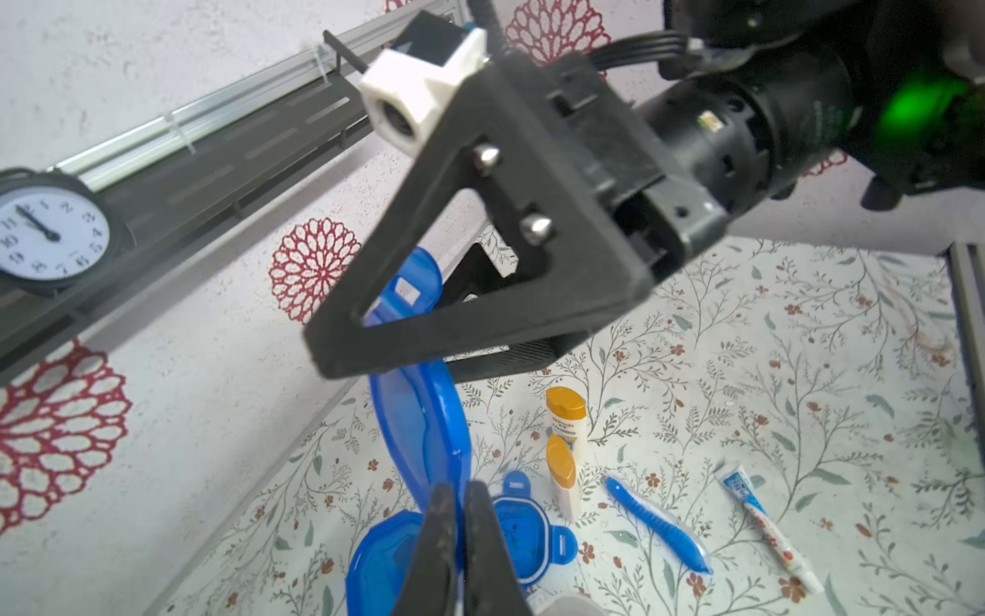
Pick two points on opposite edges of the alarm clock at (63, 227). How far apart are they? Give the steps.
Actual size ≈ 9.3 cm
Edges: (63, 174), (63, 288)
Apparent size = 288 - 174 = 114 px
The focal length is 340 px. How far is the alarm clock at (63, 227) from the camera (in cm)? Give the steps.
Distance = focal length * actual size / apparent size = 340 * 9.3 / 114 = 27.7 cm
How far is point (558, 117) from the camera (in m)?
0.08
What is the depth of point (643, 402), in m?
0.45
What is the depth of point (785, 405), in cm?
40.0
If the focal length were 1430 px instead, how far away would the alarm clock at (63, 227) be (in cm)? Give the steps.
Distance = focal length * actual size / apparent size = 1430 * 9.3 / 114 = 116.7 cm
